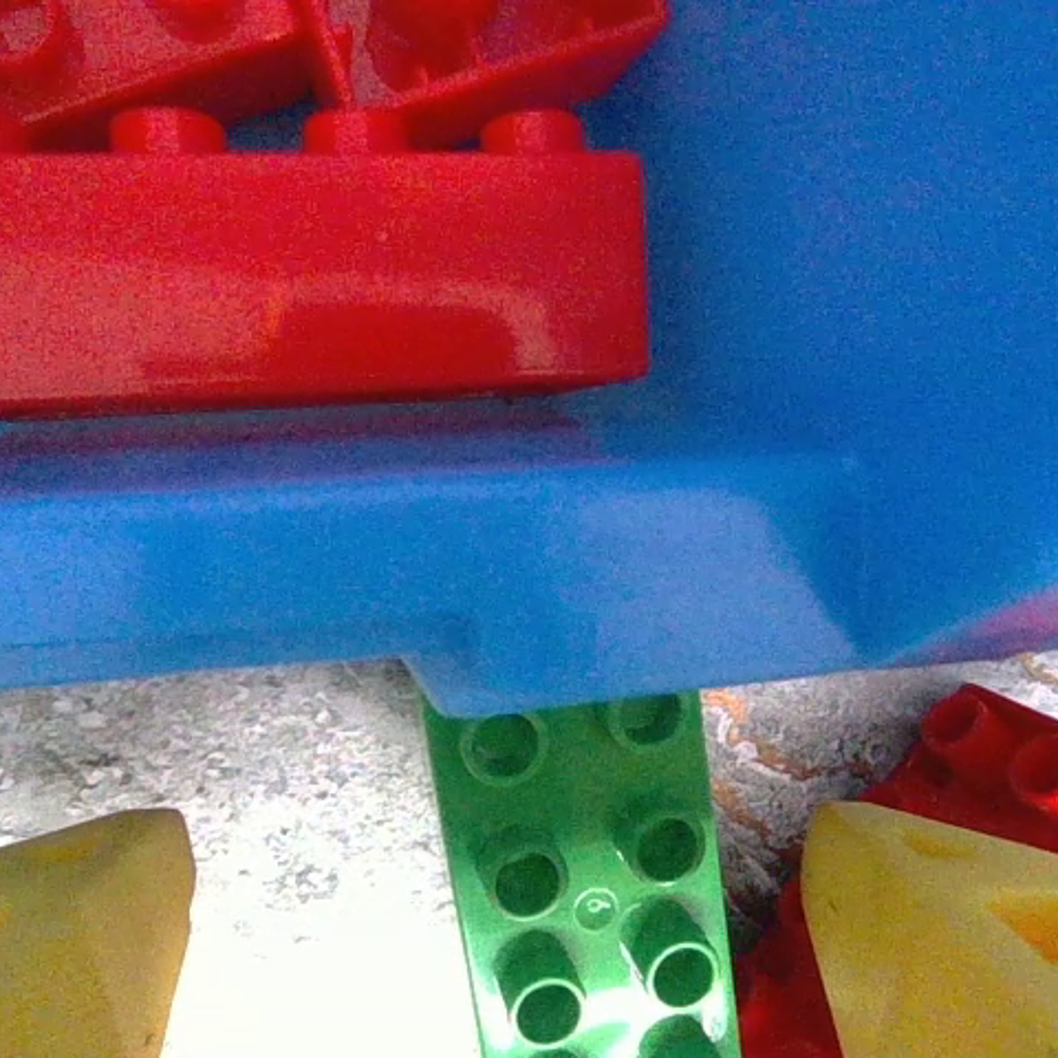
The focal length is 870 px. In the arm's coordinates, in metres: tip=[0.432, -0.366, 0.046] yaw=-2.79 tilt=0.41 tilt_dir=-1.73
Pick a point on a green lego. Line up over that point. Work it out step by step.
Green lego: at (583, 882)
Going straight down, the gripper lands at: (490, 845)
Gap right in the picture: about 0.011 m
Gap up in the picture: about -0.005 m
Picture right, in the arm's axes = (cos(yaw), sin(yaw)) = (cos(-2.79), sin(-2.79)) = (-0.939, -0.344)
Picture up, in the arm's axes = (-sin(yaw), cos(yaw)) = (0.344, -0.939)
Move = gap right * picture right + gap up * picture up = 0.011 * (-0.939, -0.344) + (-0.005) * (0.344, -0.939) = (-0.012, 0.001) m
New position = tip + move = (0.432, -0.366) + (-0.012, 0.001) = (0.420, -0.365) m
Distance to move = sqrt((-0.012)^2 + 0.001^2) = 0.012 m
Lined up to begin with (within 0.02 m)? 0.012 < 0.02, so yes
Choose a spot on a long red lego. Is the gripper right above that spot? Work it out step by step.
Long red lego: at (230, 276)
Going straight down, the gripper lands at: (490, 845)
Gap right in the picture: about -0.025 m
Gap up in the picture: about 0.058 m
Picture right, in the arm's axes = (cos(yaw), sin(yaw)) = (cos(-2.79), sin(-2.79)) = (-0.939, -0.344)
Picture up, in the arm's axes = (-sin(yaw), cos(yaw)) = (0.344, -0.939)
Move = gap right * picture right + gap up * picture up = -0.025 * (-0.939, -0.344) + 0.058 * (0.344, -0.939) = (0.043, -0.046) m
New position = tip + move = (0.432, -0.366) + (0.043, -0.046) = (0.475, -0.412) m
Distance to move = sqrt(0.043^2 + (-0.046)^2) = 0.063 m
Lined up (within 0.02 m)? 0.063 >= 0.02, so no
